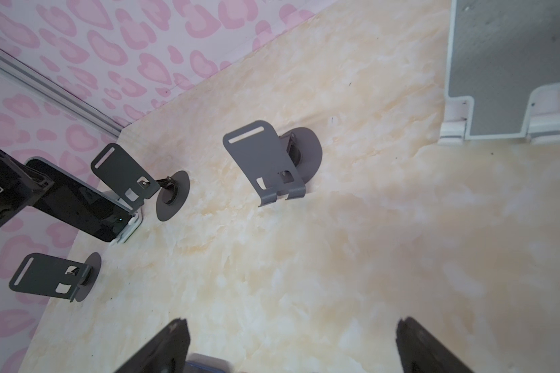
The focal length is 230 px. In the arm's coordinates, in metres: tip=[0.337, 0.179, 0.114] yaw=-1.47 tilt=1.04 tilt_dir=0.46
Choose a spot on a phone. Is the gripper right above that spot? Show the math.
Phone: at (73, 202)
Going straight down, the gripper lands at: (358, 328)
Gap right in the picture ≈ -0.397 m
Gap up in the picture ≈ 0.164 m
Picture right, in the arm's axes = (cos(yaw), sin(yaw)) = (cos(-1.47), sin(-1.47)) = (0.101, -0.995)
Picture up, in the arm's axes = (-sin(yaw), cos(yaw)) = (0.995, 0.101)
Move = gap right × picture right + gap up × picture up = -0.397 × (0.101, -0.995) + 0.164 × (0.995, 0.101) = (0.123, 0.412) m
Target = tip + move = (0.337, 0.179) + (0.123, 0.412) = (0.460, 0.591) m
Distance to move = √(0.123² + 0.412²) = 0.430 m
Lined up (within 0.02 m)? 0.430 ≥ 0.02, so no
